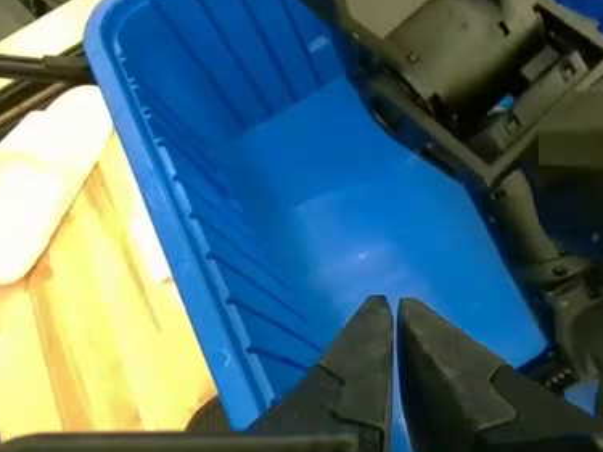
the surface at column 58, row 240 observed depth: 61.8 cm
the surface at column 589, row 341 depth: 21.6 cm
3D dist the surface at column 589, row 341 to the surface at column 58, row 240: 56.4 cm
d(the surface at column 333, row 283, the surface at column 240, row 23): 24.8 cm
